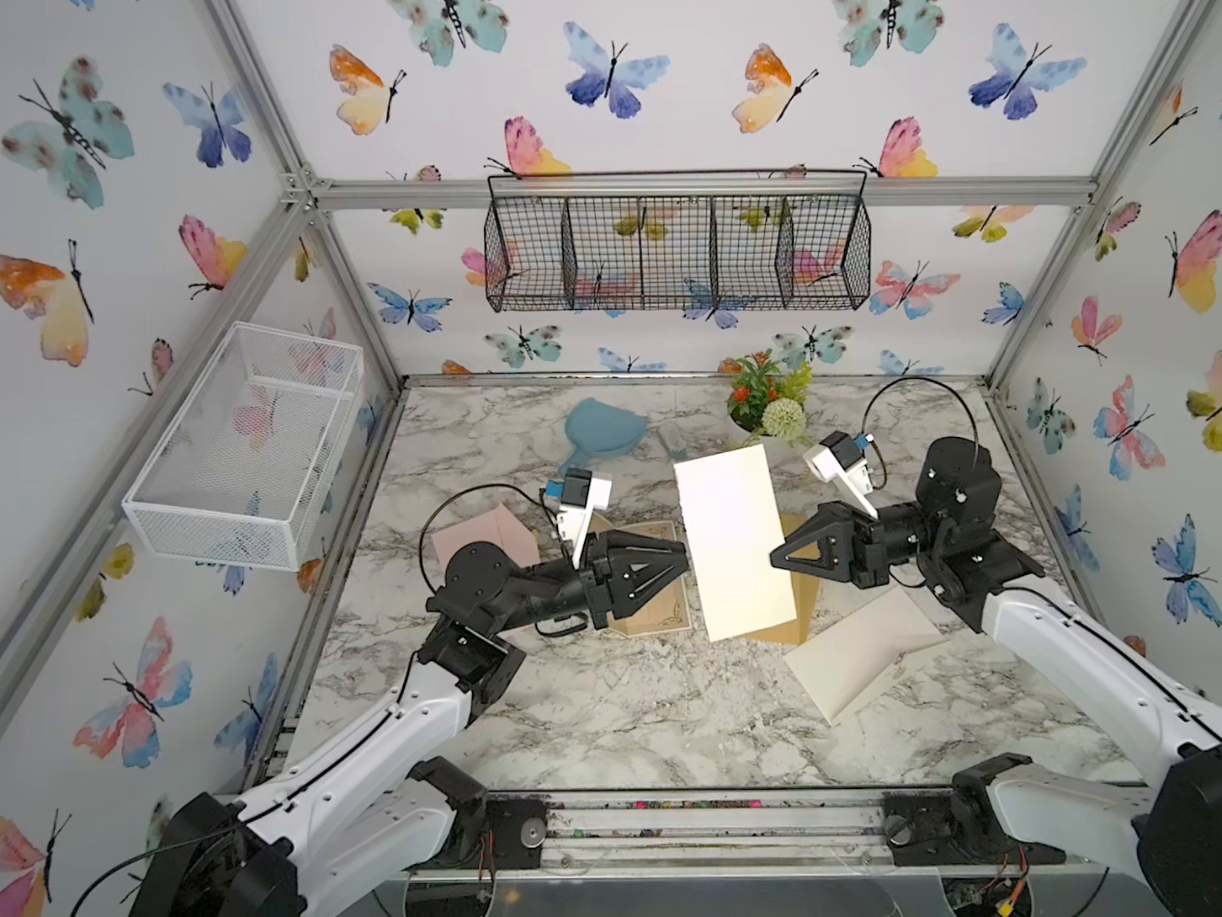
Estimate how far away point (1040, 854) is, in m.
0.736
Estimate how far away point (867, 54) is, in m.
0.836
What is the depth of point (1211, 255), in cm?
77.3
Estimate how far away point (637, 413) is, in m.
1.194
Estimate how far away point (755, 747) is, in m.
0.823
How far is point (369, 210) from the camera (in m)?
0.997
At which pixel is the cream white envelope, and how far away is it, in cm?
(834, 667), 88.2 cm
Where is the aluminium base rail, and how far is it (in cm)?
(613, 834), 76.5 cm
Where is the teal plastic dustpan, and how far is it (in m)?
(595, 426), 1.166 m
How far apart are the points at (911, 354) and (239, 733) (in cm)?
124.9
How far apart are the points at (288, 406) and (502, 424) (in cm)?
35.2
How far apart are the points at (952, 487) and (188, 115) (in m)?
0.956
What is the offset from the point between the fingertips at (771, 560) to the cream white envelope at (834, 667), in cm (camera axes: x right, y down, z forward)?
12.8, 19.3, 23.8
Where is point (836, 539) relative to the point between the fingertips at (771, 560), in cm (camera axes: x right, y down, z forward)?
6.4, -2.3, -0.7
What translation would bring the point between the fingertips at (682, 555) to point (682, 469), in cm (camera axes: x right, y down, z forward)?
0.0, -8.7, 0.0
